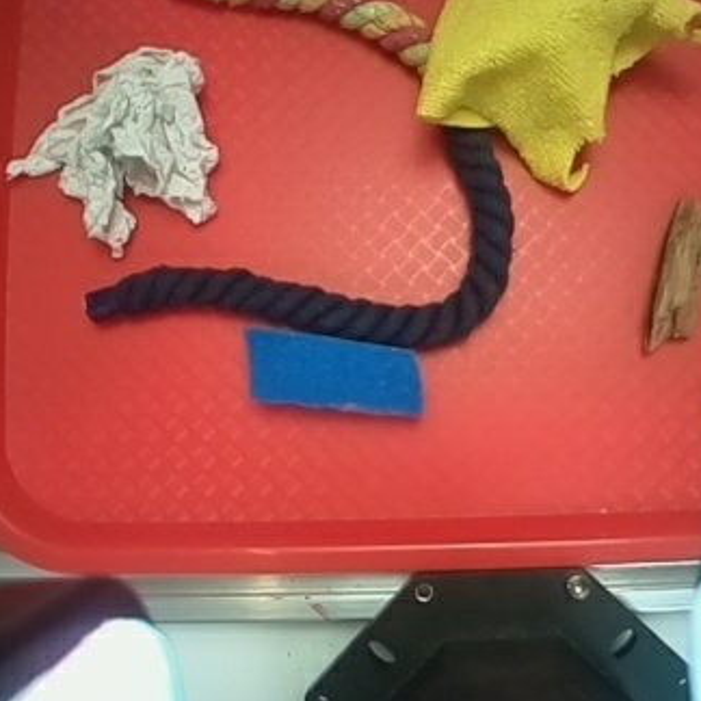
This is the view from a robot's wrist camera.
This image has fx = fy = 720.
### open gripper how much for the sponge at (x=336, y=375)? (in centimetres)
2.9 cm

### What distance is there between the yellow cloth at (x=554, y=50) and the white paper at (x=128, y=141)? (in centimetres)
17.1 cm

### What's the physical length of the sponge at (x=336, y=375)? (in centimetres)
6.9 cm

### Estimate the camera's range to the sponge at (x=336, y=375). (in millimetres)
287 mm

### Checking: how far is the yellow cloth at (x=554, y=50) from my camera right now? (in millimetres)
264 mm

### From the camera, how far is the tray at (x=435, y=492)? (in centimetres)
29.7 cm

